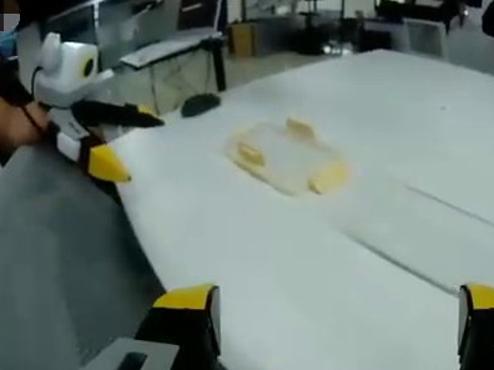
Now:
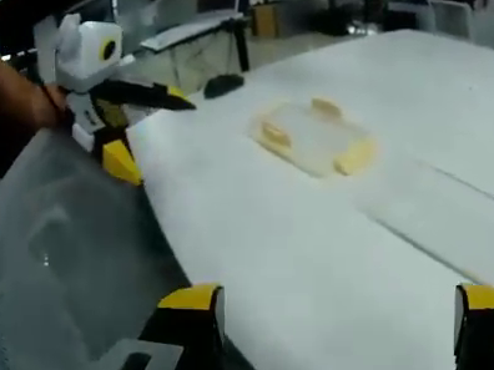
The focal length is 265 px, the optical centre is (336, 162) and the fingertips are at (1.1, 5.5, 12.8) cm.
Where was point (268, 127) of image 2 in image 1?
[244, 147]
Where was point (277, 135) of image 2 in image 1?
[252, 154]
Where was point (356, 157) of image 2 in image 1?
[330, 176]
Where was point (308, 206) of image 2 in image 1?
[283, 223]
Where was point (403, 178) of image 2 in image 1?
[377, 197]
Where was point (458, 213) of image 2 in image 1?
[435, 230]
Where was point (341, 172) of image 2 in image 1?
[314, 191]
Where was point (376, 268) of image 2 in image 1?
[355, 284]
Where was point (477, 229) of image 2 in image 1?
[455, 246]
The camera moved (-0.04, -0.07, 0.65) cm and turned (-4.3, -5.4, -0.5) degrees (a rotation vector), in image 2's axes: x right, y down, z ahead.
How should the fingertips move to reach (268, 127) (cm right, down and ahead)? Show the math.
Match in image 1: (244, 147)
Lens distortion: small
With the camera's turn undone = (244, 147) rotated by (4.3, 5.4, 0.5) degrees = (271, 127)
Parallax in x = 271 − 268 = 3 px, too small to triangulate
Depth by eye ≈ 33.5 cm
Right of the camera ≈ -8.8 cm
Down from the camera ≈ -4.5 cm
From the fingertips = (right, down, depth) − fingertips = (-8.8, -4.5, 33.5) − (1.1, 5.5, 12.8) = (-9.9, -10.0, 20.7) cm
Between the fingers? no
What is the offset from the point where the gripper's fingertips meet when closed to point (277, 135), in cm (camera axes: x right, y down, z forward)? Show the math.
Match in image 1: (252, 154)
Lens distortion: small
With the camera's turn undone = (252, 154) rotated by (4.3, 5.4, 0.5) degrees = (279, 134)
Parallax in x = 279 − 277 = 2 px, too small to triangulate
Depth by eye ≈ 32.6 cm
Right of the camera ≈ -7.4 cm
Down from the camera ≈ -3.4 cm
From the fingertips = (right, down, depth) − fingertips = (-7.4, -3.4, 32.6) − (1.1, 5.5, 12.8) = (-8.5, -8.9, 19.8) cm
Between the fingers? no
